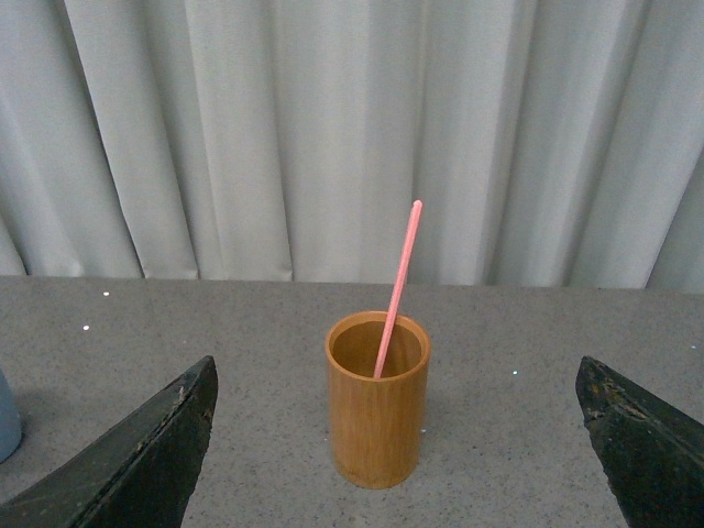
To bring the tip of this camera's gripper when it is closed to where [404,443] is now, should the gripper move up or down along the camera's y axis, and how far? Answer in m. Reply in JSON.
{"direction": "down", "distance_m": 0.118}

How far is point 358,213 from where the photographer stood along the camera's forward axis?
591 mm

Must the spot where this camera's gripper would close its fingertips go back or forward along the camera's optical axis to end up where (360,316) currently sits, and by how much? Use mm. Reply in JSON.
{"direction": "forward", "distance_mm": 271}

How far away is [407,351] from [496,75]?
0.34m

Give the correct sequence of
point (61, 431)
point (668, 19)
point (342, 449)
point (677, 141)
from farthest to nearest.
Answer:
point (677, 141) → point (668, 19) → point (61, 431) → point (342, 449)

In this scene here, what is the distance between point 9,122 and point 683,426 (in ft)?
2.32

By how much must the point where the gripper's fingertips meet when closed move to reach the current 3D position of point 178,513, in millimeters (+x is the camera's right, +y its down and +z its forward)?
(-41, 24, -17)

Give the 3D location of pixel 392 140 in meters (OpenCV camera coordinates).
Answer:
(0.049, -0.160, 0.543)

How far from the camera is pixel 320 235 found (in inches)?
24.84

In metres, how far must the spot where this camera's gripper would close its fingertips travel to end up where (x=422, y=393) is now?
0.25

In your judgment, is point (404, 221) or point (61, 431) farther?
point (404, 221)

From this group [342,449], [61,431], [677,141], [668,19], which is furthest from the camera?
[677,141]

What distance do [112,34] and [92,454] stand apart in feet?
1.78

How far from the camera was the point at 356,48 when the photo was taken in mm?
489

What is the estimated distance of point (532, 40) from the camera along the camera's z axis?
0.52 m

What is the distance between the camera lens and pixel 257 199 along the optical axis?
22.84 inches

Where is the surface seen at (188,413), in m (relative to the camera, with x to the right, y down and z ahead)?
(-0.031, 0.028, 0.084)

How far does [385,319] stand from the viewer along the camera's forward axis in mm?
371

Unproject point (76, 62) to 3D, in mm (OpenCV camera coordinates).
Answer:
(-329, -247, 517)

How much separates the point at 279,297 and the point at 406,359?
0.28 m

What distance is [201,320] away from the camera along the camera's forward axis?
0.57 metres

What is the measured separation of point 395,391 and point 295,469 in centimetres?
14.1

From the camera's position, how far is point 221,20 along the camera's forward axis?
464 mm

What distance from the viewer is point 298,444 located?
0.41 metres

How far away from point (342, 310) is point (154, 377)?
0.24 meters

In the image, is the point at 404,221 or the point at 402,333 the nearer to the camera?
the point at 402,333

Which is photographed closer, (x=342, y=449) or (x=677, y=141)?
(x=342, y=449)
